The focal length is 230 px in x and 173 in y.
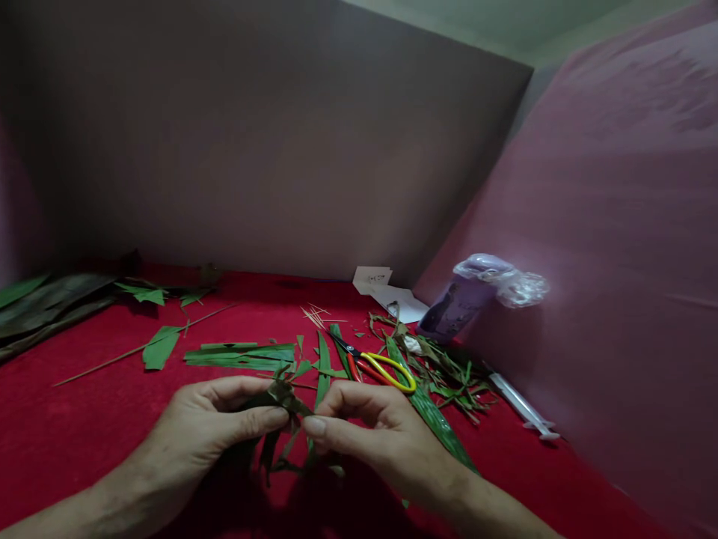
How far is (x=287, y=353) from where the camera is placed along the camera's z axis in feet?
1.090

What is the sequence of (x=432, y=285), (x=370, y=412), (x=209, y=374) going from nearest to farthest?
(x=370, y=412) → (x=209, y=374) → (x=432, y=285)

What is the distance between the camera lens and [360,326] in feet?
1.514

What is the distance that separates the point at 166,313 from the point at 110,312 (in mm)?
82

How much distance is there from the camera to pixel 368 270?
66.3cm

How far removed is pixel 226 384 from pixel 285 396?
5.0cm

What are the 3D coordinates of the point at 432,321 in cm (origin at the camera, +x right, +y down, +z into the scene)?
(13.1, 12.9, 47.1)

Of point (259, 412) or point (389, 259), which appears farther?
point (389, 259)

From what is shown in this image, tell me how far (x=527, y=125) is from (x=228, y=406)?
69.2 cm

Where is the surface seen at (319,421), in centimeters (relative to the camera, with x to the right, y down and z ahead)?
(-2.9, 14.8, 16.8)

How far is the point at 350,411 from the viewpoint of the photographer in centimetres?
19.6

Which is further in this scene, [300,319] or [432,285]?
[432,285]

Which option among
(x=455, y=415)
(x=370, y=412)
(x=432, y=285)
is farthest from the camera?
(x=432, y=285)

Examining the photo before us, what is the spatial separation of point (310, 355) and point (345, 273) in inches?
13.65

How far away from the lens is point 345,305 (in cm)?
52.2

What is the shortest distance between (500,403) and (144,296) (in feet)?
1.916

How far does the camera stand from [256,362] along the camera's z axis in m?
0.302

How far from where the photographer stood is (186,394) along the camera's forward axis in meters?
0.152

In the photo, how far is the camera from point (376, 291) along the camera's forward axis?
2.019ft

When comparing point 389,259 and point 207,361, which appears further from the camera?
point 389,259

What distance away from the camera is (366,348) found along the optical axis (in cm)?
40.6

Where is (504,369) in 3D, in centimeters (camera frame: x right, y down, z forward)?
(22.9, 21.5, 43.2)

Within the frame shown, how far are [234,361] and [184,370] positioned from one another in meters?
0.060
